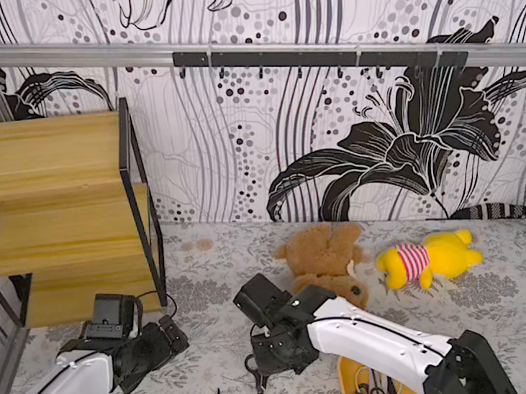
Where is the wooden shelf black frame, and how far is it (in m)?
(75, 238), 1.031 m
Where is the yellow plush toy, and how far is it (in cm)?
(422, 267), 108.4 cm
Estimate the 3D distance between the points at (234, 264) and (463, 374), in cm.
64.4
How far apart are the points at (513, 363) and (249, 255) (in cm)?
58.0
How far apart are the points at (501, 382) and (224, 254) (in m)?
0.724
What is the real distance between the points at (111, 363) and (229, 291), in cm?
47.4
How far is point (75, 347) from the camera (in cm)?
67.4
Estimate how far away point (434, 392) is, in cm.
53.3
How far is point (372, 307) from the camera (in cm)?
109.7
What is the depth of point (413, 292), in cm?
111.1
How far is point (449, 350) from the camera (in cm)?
57.3
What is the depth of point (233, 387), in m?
0.971
